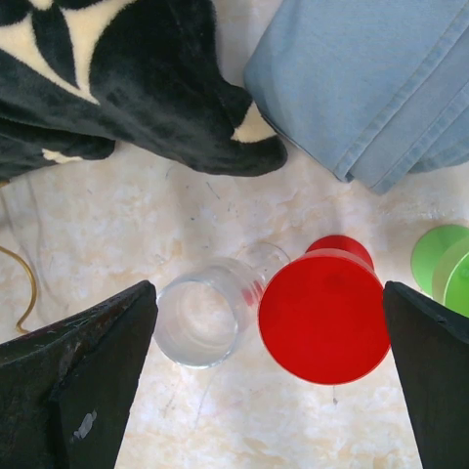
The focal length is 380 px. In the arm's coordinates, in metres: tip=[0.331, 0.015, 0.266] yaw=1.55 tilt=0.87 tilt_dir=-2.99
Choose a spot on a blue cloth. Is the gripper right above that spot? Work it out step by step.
Blue cloth: pixel (386, 88)
Where the gripper would land: (301, 268)
Error right in the image ≈ 0.057 m
Error up in the image ≈ 0.149 m
Image right, in the arm's axes = (cos(yaw), sin(yaw)) = (cos(1.55), sin(1.55)) = (0.021, 1.000)
Image up, in the arm's axes = (-sin(yaw), cos(yaw)) = (-1.000, 0.021)
Move = error right × image right + error up × image up = 0.057 × (0.021, 1.000) + 0.149 × (-1.000, 0.021) = (-0.148, 0.060) m
Target = tip + move = (0.331, 0.015) + (-0.148, 0.060) = (0.183, 0.075) m
Distance to move = √((-0.148)² + 0.060²) = 0.160 m
Lined up (within 0.02 m)? 0.160 ≥ 0.02, so no
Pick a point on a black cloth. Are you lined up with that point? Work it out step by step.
Black cloth: pixel (71, 77)
Where the gripper would land: (301, 268)
Error right in the image ≈ -0.176 m
Error up in the image ≈ 0.135 m
Image right, in the arm's axes = (cos(yaw), sin(yaw)) = (cos(1.55), sin(1.55)) = (0.021, 1.000)
Image up, in the arm's axes = (-sin(yaw), cos(yaw)) = (-1.000, 0.021)
Move = error right × image right + error up × image up = -0.176 × (0.021, 1.000) + 0.135 × (-1.000, 0.021) = (-0.139, -0.173) m
Target = tip + move = (0.331, 0.015) + (-0.139, -0.173) = (0.192, -0.158) m
Distance to move = √((-0.139)² + (-0.173)²) = 0.222 m
Lined up (within 0.02 m)? 0.222 ≥ 0.02, so no
